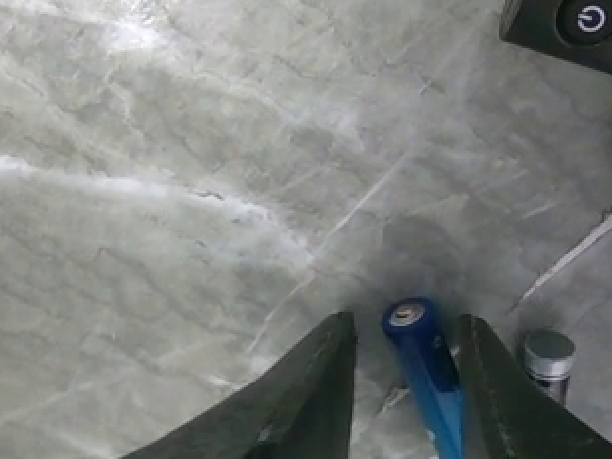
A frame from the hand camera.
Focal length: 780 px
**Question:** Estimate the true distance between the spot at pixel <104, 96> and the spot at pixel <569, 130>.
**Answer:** 7.8 cm.

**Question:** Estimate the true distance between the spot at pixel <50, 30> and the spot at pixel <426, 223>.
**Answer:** 6.9 cm.

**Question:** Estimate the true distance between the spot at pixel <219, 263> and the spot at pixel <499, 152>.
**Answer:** 5.5 cm.

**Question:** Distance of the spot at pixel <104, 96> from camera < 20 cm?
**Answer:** Yes.

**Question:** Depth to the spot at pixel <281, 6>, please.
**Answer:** 12.4 cm.

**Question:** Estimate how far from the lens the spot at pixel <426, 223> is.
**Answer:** 13.9 cm.

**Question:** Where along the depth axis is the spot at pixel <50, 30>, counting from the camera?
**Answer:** 13.1 cm.

